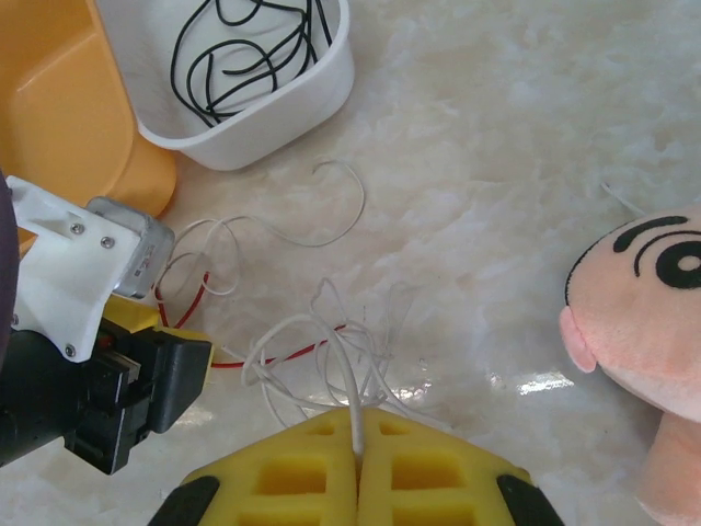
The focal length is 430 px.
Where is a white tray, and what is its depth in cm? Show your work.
Location: (274, 132)
Endpoints: (125, 85), (352, 85)
Size in pixels = 352 - 125 = 227 px
Actual size: about 15.8 cm
Distance from the camera = focal length * actual size / size in pixels = 430 * 15.8 / 227 = 29.9 cm
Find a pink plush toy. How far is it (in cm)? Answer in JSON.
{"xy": [635, 318], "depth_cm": 17.5}
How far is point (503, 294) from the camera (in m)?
0.266
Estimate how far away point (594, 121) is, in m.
0.277
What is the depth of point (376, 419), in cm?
8.4
